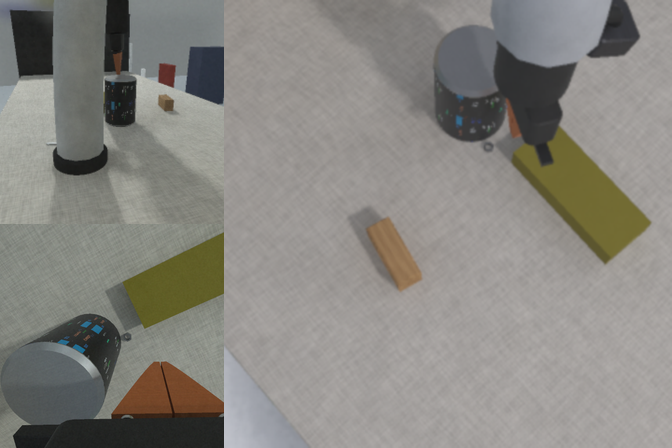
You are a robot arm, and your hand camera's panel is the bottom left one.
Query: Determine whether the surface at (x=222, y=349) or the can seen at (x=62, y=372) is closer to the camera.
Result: From the camera's viewpoint, the closer of the surface at (x=222, y=349) and the can seen at (x=62, y=372) is the can seen at (x=62, y=372).
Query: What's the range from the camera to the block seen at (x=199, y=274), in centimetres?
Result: The z-distance from the camera to the block seen at (x=199, y=274) is 16.1 cm.
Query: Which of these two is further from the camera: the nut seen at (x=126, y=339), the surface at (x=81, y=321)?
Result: Between the nut seen at (x=126, y=339) and the surface at (x=81, y=321), the more distant from the lens is the nut seen at (x=126, y=339).
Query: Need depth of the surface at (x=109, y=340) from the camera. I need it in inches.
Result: The distance from the camera to the surface at (x=109, y=340) is 6.9 in.
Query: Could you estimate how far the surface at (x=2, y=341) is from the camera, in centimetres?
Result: The distance from the camera to the surface at (x=2, y=341) is 25.5 cm.
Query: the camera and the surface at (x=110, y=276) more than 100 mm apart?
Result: Yes.
